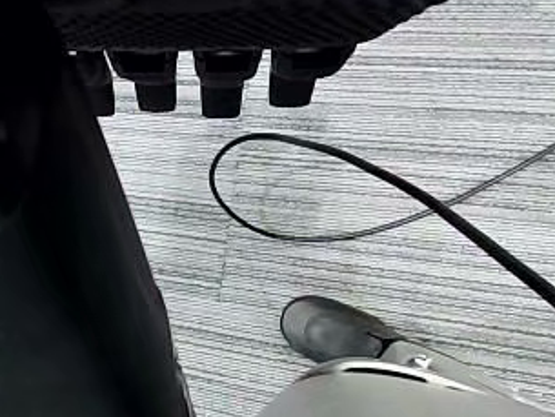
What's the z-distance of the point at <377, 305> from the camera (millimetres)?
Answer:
~629 millimetres.
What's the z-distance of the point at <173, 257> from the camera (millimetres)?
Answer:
~658 millimetres.
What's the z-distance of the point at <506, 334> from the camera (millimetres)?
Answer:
~617 millimetres.
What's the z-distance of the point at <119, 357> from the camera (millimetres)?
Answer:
~72 millimetres.
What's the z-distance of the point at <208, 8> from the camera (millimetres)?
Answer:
~68 millimetres.
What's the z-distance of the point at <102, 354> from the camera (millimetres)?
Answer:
~69 millimetres.
